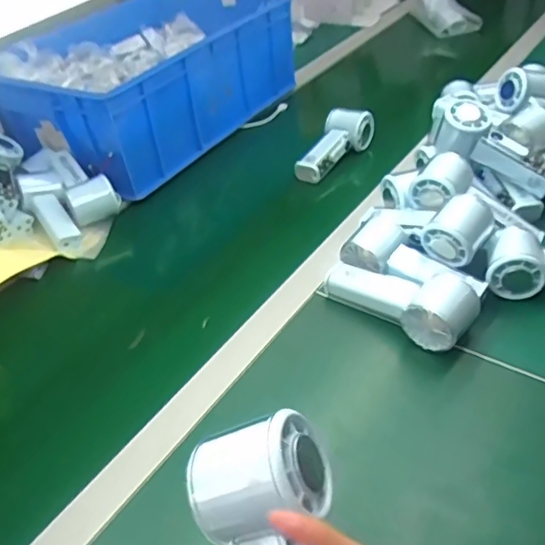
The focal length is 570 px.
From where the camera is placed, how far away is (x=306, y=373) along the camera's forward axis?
0.576 metres

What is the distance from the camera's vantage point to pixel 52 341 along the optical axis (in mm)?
748

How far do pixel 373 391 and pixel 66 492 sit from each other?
1.537 feet

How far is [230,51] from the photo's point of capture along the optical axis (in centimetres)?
92.6

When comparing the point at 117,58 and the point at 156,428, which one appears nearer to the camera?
the point at 156,428

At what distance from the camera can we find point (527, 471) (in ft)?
1.510

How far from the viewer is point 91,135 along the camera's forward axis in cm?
79.6

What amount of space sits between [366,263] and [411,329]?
95mm

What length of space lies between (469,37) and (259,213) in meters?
0.674

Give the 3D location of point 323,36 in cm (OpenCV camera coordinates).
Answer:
(13.2, -60.8, 145.3)

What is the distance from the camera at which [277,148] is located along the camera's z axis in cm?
105.5

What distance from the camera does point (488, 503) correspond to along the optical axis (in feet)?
1.432

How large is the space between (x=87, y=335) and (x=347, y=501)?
18.83 inches

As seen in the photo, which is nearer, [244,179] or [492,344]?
[492,344]

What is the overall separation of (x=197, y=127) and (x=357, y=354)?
0.504m

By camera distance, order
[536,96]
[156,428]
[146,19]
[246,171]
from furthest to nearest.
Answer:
[146,19], [246,171], [536,96], [156,428]

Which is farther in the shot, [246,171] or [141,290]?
[246,171]

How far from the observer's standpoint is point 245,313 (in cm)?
101.9

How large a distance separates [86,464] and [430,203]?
56.8 centimetres

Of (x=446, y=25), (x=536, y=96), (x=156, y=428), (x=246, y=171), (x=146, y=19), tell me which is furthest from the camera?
(x=446, y=25)

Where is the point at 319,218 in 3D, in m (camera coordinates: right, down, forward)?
(0.089, -0.102, 1.080)

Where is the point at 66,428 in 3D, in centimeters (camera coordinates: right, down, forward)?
(-27.7, 21.0, 76.1)

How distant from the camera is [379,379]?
539 millimetres
